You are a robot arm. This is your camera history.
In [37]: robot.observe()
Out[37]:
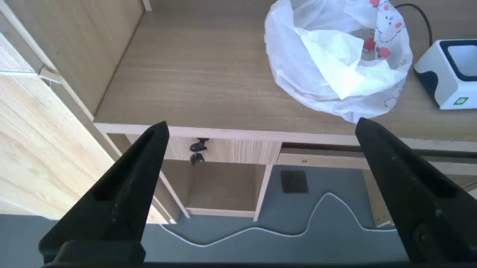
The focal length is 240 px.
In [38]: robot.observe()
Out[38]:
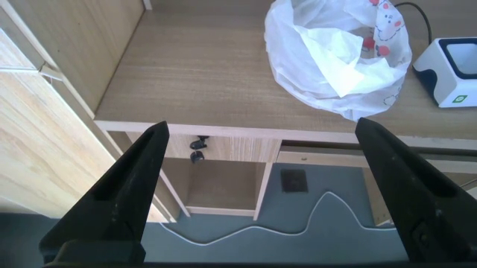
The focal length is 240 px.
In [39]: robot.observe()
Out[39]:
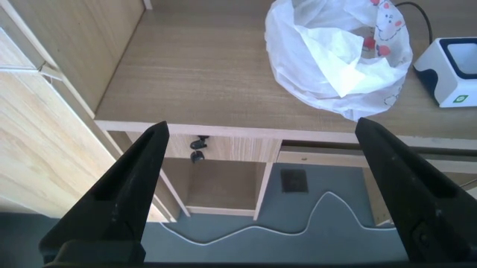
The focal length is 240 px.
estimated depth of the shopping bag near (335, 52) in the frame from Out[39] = 34.6 cm
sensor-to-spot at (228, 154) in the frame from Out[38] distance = 48.5 cm
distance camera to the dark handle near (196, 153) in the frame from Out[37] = 45.0 cm
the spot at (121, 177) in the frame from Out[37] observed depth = 9.2 cm
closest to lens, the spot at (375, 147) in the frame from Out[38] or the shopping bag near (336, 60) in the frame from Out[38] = the spot at (375, 147) in the frame from Out[38]
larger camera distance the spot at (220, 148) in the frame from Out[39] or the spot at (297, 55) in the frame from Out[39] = the spot at (220, 148) in the frame from Out[39]
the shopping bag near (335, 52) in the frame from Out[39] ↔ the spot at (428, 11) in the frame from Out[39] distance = 47.0 cm
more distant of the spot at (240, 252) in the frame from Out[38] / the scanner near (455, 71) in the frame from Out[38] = the spot at (240, 252) in the frame from Out[38]
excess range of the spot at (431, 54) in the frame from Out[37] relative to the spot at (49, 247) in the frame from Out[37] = 36.3 cm
